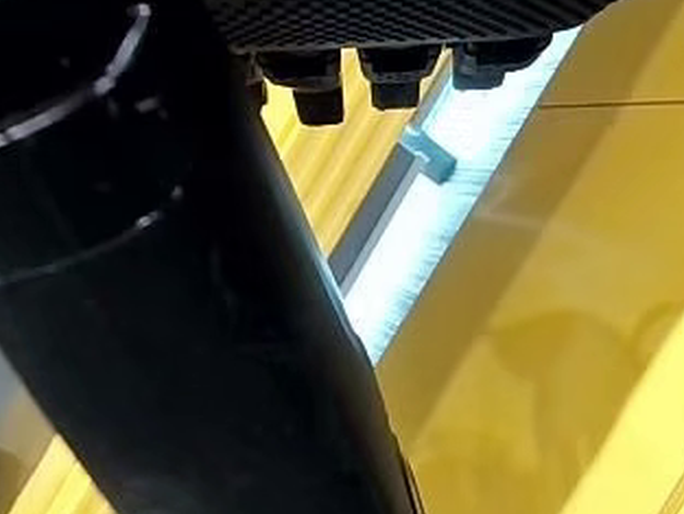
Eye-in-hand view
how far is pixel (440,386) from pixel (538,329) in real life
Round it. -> 13 cm
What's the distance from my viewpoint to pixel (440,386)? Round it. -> 68 cm
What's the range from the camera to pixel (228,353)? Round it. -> 6 cm
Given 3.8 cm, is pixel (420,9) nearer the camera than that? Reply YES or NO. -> NO
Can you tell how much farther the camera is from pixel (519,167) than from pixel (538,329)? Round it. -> 17 cm
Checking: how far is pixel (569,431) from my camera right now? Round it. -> 50 cm
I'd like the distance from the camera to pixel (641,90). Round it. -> 66 cm
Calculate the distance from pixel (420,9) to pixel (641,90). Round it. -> 68 cm
